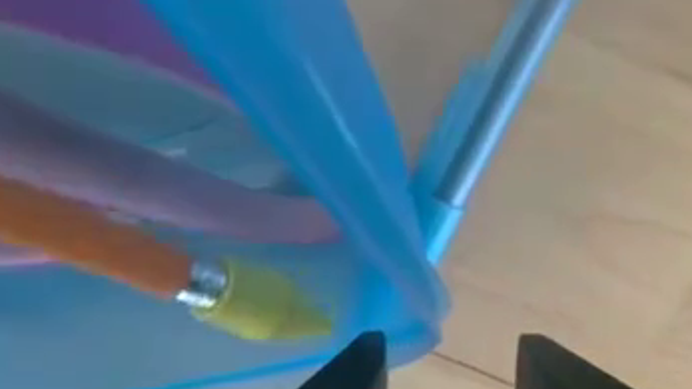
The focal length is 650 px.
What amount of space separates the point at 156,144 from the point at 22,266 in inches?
1.48

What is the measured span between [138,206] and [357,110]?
0.042 metres

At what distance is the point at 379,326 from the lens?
122 millimetres

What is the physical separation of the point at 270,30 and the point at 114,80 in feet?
0.103

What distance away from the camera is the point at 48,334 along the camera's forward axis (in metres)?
0.132

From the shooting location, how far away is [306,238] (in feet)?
0.387

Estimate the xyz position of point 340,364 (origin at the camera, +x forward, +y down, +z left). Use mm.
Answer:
(86, 23, 1)

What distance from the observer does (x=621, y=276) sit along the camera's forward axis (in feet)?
0.373

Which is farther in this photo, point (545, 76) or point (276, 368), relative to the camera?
point (276, 368)

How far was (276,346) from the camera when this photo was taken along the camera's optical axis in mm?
125

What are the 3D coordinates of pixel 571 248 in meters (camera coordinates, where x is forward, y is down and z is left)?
(0.114, 0.010, -0.041)

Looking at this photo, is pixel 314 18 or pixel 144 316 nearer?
pixel 314 18

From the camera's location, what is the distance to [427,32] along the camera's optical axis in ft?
0.352

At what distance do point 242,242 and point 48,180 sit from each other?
1.31 inches

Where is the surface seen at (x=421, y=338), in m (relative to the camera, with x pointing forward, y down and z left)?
(0.124, 0.028, -0.015)

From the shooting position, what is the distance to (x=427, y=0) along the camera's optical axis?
106mm

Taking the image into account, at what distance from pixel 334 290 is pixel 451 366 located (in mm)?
29

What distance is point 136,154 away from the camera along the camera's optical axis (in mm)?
115

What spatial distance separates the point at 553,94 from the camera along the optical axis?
0.107m

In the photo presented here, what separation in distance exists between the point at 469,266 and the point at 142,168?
61 millimetres
